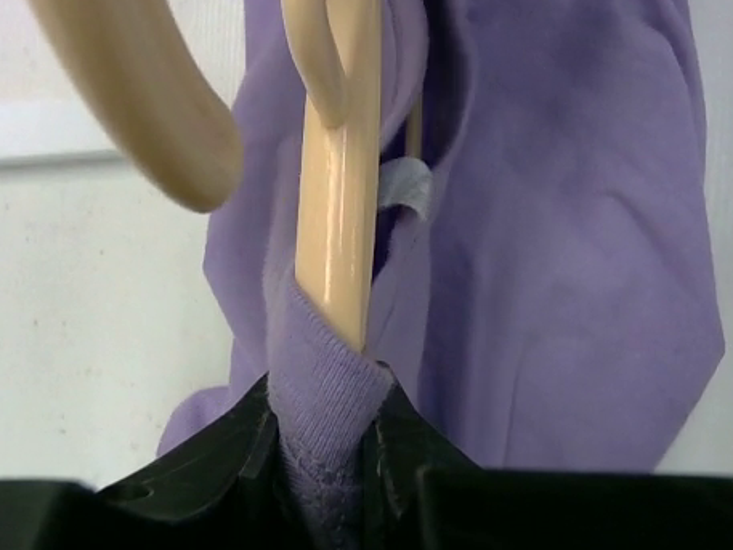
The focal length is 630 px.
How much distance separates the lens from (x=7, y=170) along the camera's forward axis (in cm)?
33.2

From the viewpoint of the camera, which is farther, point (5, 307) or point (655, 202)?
point (5, 307)

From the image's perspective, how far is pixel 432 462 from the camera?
85mm

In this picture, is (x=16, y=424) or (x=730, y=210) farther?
(x=16, y=424)

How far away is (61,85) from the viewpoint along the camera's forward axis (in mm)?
325

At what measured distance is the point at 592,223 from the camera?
0.766 ft

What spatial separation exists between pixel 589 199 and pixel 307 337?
0.165 metres

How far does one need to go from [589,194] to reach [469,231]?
0.045m

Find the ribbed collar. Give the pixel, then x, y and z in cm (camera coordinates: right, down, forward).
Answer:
[328,380], at (-0.6, 1.7, 9.7)

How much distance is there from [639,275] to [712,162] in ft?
0.219

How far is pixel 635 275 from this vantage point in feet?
0.761

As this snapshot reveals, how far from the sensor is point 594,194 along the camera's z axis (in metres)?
0.232

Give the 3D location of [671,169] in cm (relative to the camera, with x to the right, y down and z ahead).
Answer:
(11.1, -3.8, 23.2)

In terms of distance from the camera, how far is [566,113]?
23.7 cm

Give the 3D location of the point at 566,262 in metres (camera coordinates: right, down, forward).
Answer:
(0.074, -0.004, 0.234)

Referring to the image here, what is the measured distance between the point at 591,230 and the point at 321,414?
0.551 feet

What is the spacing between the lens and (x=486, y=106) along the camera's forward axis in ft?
0.799

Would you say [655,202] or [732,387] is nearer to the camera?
[655,202]
